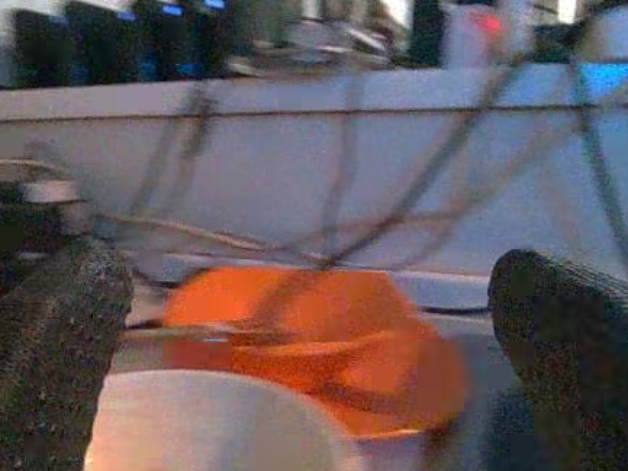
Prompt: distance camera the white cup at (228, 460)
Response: Approximately 10.9 inches.

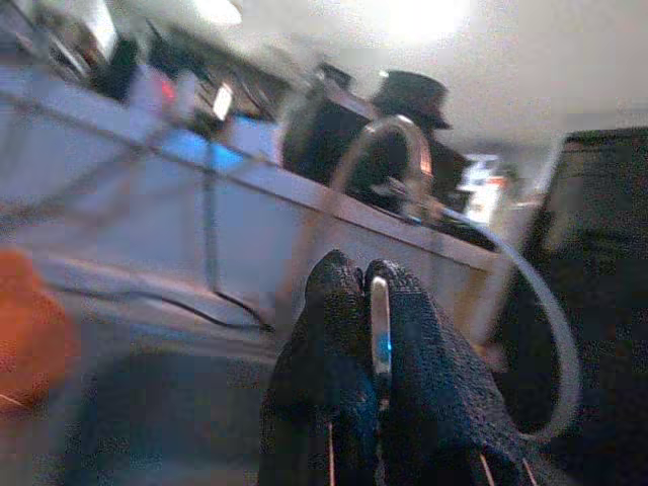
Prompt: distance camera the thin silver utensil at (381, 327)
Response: Approximately 2.7 inches.

